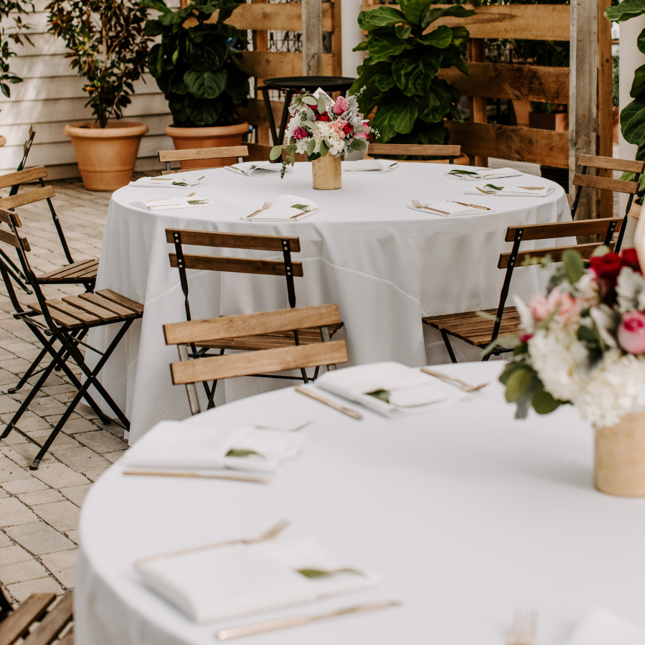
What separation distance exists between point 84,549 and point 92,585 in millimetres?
76

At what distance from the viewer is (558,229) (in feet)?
12.6

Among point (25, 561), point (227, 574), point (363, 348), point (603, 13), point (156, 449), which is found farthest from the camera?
point (603, 13)

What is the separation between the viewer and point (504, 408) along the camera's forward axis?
2300 millimetres

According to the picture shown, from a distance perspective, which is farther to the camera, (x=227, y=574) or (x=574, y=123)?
(x=574, y=123)

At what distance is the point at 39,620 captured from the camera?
2118 millimetres

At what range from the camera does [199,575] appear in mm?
1562

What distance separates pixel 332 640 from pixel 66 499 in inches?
101

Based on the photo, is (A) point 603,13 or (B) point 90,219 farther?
(B) point 90,219

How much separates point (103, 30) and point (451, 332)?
7.15 meters

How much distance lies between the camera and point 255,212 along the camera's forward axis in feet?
14.2

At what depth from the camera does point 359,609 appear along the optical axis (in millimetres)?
1508

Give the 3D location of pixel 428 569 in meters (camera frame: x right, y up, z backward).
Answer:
(0.17, -0.39, -1.63)

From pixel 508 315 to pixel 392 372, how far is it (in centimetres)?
191

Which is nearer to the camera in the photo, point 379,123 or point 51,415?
point 51,415

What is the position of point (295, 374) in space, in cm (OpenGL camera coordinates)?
(-11, -21, -412)

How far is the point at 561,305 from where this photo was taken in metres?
1.70

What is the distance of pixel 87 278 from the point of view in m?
4.93

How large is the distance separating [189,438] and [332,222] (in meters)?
2.12

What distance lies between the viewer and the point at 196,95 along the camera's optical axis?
30.8 ft

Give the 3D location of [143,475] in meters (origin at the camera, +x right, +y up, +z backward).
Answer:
(-0.34, -0.29, -1.99)

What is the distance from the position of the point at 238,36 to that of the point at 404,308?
6.44 m

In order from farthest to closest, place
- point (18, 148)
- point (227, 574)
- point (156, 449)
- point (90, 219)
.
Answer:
point (18, 148) > point (90, 219) > point (156, 449) > point (227, 574)
